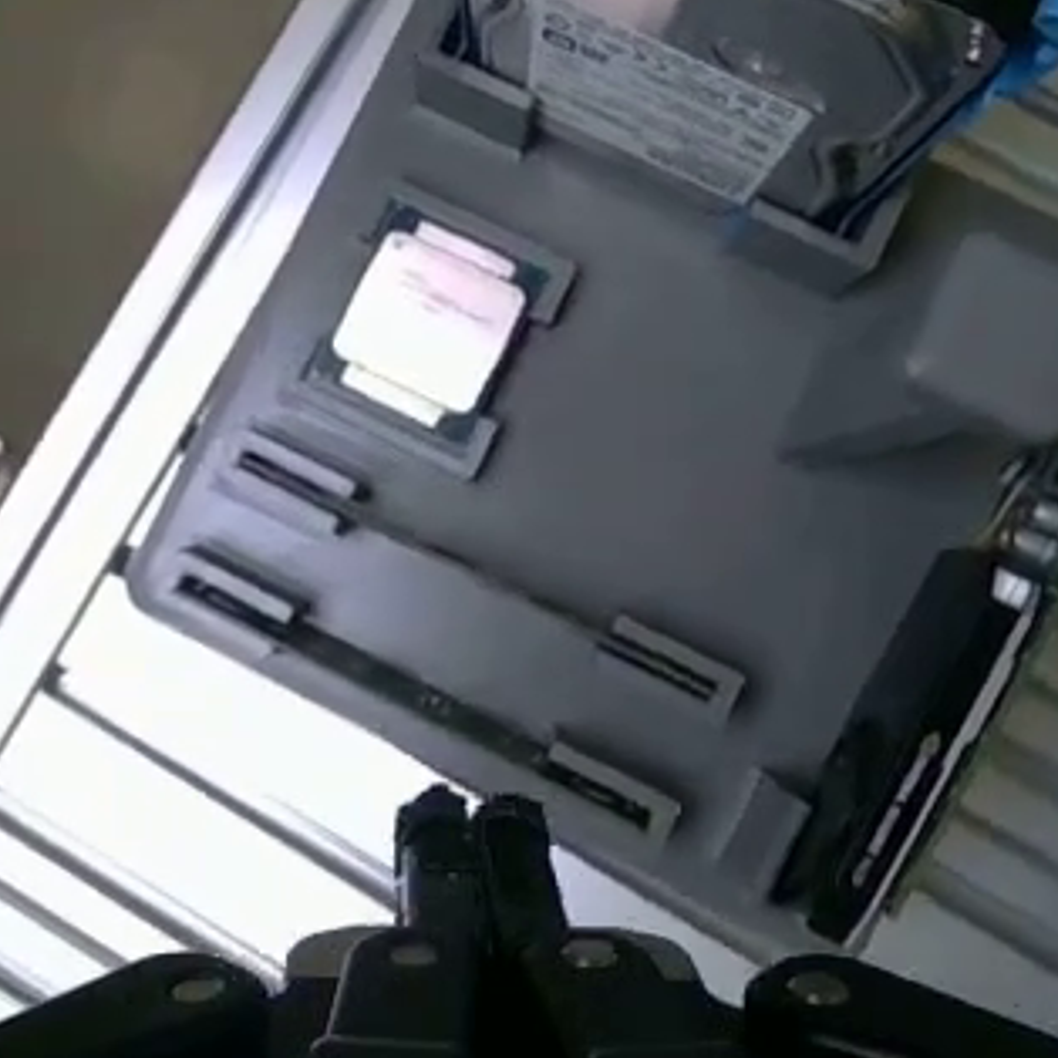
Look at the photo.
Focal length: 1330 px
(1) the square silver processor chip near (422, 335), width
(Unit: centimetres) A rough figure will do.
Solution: The square silver processor chip near (422, 335): about 4 cm.
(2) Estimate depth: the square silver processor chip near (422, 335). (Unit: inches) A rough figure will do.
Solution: 14 in.
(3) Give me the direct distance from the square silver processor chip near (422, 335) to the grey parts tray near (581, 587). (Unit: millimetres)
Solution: ~79 mm
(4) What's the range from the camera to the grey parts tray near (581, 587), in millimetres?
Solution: Approximately 354 mm.
